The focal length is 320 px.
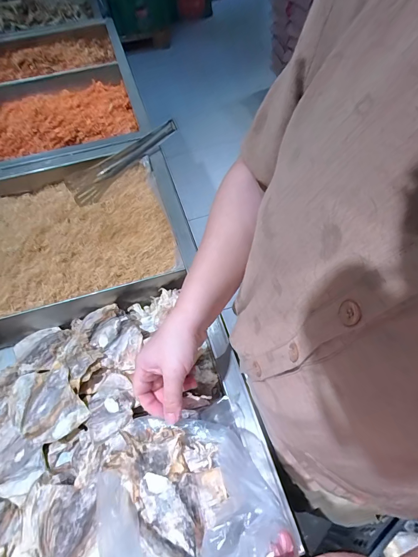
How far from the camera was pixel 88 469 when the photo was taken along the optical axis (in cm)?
38.3

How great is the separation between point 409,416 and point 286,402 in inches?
5.24

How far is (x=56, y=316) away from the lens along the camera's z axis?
56.0cm

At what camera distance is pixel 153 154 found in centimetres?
72.1

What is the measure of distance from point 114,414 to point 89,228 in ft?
1.215

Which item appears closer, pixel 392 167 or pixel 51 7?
pixel 392 167

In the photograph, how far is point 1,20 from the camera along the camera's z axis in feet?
3.878

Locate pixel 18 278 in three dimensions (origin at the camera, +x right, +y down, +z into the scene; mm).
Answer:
(-348, 0, 579)

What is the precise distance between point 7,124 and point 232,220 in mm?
793

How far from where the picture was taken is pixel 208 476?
340 mm

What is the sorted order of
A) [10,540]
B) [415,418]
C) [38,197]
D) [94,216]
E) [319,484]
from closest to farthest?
[415,418] < [319,484] < [10,540] < [94,216] < [38,197]

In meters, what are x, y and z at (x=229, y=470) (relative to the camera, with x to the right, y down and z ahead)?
(0.021, 0.194, 0.322)

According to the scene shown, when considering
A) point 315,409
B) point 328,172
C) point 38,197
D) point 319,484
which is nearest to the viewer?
point 328,172

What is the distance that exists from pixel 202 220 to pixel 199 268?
1.463 metres

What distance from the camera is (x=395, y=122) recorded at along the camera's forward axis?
16.8 cm

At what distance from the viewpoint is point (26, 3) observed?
1219 millimetres

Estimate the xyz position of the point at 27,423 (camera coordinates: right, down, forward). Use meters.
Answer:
(-0.238, 0.191, 0.418)

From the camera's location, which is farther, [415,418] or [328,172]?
[328,172]

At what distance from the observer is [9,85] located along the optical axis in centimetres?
98.4

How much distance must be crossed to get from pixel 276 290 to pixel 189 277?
13.4 centimetres

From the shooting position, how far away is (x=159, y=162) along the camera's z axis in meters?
0.734

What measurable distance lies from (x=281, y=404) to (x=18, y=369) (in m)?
0.396

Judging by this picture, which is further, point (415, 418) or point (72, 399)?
point (72, 399)
